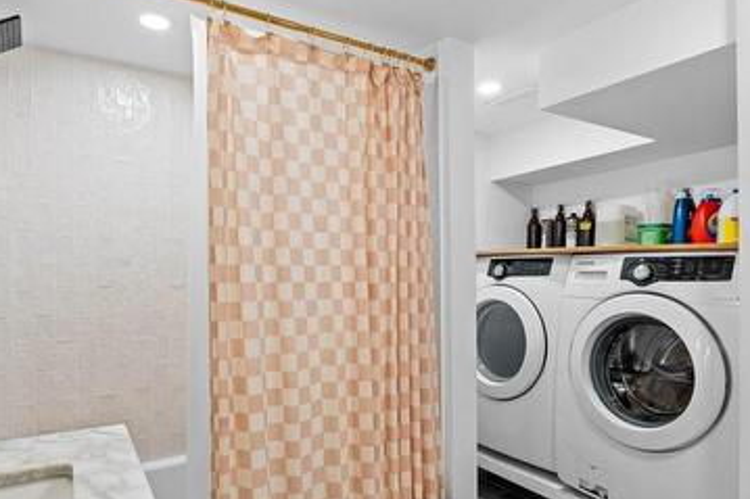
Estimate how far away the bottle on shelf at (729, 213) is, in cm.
203.1
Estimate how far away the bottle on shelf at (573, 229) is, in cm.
276.8
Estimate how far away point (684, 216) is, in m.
2.254
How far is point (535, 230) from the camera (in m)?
3.014
